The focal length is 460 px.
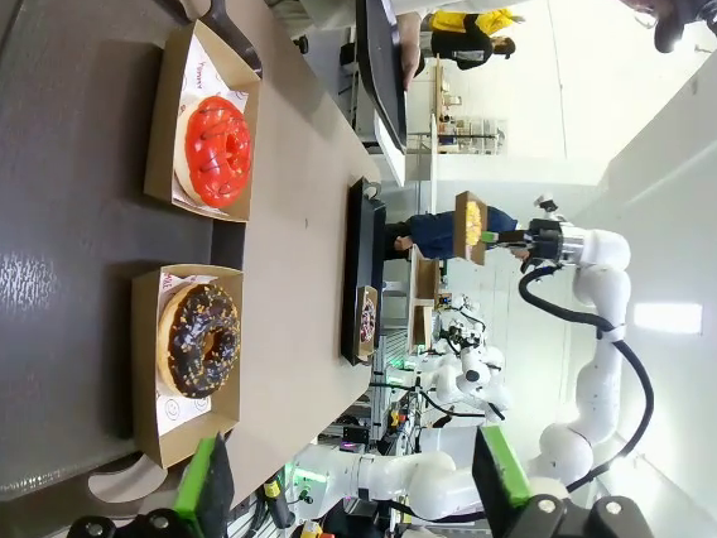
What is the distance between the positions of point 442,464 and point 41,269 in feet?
3.191

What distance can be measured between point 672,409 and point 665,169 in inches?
65.86

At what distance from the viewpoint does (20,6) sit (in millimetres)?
181

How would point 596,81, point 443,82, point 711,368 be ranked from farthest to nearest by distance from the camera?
point 443,82, point 596,81, point 711,368

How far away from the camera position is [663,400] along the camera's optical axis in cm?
260.6

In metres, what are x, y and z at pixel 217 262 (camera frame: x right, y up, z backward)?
(-0.133, 0.007, -0.419)

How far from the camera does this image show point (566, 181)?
4064mm

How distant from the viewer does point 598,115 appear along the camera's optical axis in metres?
4.027

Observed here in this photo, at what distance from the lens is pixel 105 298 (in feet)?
0.935

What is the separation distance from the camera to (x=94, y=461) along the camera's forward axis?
0.852ft

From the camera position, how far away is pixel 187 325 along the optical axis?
1.075 feet

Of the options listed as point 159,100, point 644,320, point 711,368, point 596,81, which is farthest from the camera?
point 596,81

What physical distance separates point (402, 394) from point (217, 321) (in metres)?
2.732

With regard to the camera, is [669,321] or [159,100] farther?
[669,321]

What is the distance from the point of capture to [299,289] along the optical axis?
69.7cm

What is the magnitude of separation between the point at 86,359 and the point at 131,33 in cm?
23.9

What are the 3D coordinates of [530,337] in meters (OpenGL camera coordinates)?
(1.824, -0.716, -4.577)

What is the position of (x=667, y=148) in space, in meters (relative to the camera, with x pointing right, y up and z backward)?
(2.174, 0.880, -2.656)

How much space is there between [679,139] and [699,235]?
685mm

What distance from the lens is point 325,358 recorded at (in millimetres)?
831

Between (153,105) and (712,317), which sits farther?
(712,317)

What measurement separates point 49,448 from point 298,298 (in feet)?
1.576

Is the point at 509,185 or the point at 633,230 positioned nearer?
the point at 633,230
